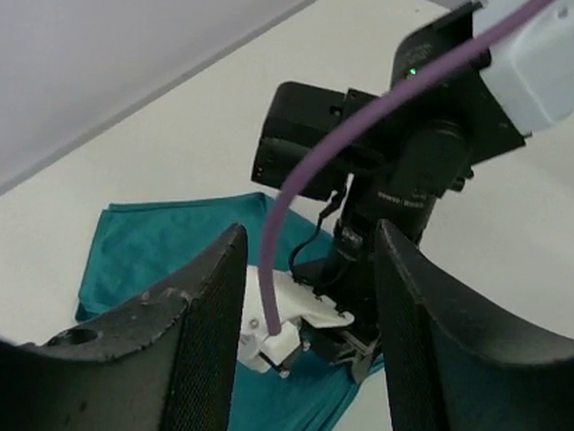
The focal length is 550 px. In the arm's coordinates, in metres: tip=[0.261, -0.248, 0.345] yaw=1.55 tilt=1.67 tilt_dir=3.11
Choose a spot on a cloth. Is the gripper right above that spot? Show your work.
Cloth: at (280, 417)
Going straight down, the gripper lands: below the picture
Offset right in the picture ≈ -0.051 m
Offset up in the picture ≈ 0.076 m
Picture right, in the arm's axes = (cos(yaw), sin(yaw)) = (cos(1.55), sin(1.55)) = (0.021, 1.000)
Picture up, in the arm's axes = (-sin(yaw), cos(yaw)) = (-1.000, 0.021)
Move = offset right × picture right + offset up × picture up = -0.051 × (0.021, 1.000) + 0.076 × (-1.000, 0.021) = (-0.077, -0.049) m
New position = tip + move = (0.261, -0.248) + (-0.077, -0.049) = (0.184, -0.297) m
Distance to move = √((-0.077)² + (-0.049)²) = 0.091 m
Lined up (within 0.02 m)? 0.091 ≥ 0.02, so no
